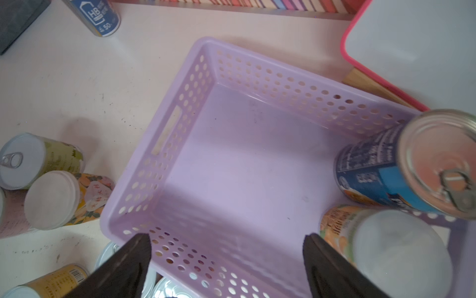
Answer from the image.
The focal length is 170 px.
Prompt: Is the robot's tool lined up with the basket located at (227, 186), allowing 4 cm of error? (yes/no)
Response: no

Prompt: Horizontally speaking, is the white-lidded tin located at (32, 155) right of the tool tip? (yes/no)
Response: no

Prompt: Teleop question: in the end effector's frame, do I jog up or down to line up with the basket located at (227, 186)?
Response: down

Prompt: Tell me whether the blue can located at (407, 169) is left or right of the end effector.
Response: right

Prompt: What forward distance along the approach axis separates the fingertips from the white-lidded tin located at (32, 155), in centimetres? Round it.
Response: about 14 cm

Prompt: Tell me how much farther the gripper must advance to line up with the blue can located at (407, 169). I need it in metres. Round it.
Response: about 0.06 m

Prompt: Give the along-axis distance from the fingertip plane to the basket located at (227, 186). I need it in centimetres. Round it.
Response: about 15 cm

